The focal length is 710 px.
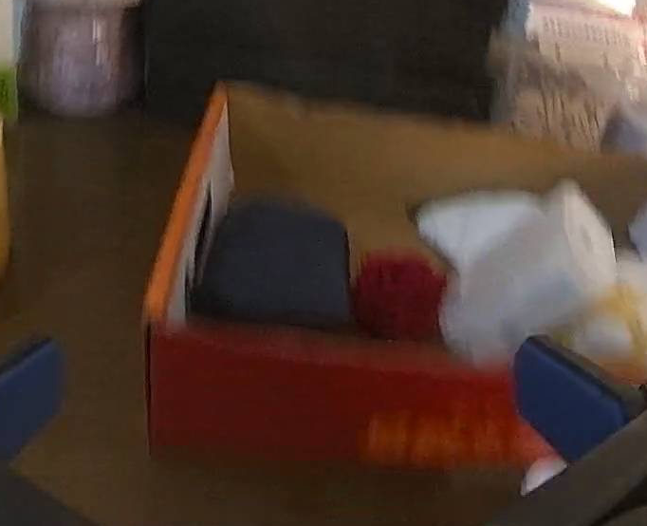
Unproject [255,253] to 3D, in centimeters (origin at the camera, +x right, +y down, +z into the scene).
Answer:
(-3.4, -0.4, 35.2)

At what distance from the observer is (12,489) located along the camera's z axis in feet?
0.229

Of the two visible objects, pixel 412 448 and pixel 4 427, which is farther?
pixel 412 448

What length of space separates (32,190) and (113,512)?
25.0 cm

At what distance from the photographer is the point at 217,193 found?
0.396 meters

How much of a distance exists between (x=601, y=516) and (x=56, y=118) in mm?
528

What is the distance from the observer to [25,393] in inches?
4.63

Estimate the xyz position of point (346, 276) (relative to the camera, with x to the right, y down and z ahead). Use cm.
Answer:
(1.1, 0.7, 35.0)

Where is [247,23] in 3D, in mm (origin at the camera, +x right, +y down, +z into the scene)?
(-56, -176, 501)

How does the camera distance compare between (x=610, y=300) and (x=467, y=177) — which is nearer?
(x=610, y=300)

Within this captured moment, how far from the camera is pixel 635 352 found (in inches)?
12.27

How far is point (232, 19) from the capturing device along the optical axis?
50.0 cm

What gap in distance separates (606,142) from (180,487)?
0.479 meters

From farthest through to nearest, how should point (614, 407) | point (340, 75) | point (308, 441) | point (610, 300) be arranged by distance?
point (340, 75) > point (610, 300) > point (308, 441) > point (614, 407)

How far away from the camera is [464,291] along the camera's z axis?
34.8 centimetres

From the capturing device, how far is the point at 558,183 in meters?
0.470

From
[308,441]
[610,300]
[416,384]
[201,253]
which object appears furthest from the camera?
[201,253]

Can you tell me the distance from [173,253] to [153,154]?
9.29 inches

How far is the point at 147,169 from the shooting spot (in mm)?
481

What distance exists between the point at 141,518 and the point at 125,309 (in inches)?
5.10

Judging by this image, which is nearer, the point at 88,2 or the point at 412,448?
the point at 412,448

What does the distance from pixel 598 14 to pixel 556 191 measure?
0.135 meters

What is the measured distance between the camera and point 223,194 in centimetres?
42.0
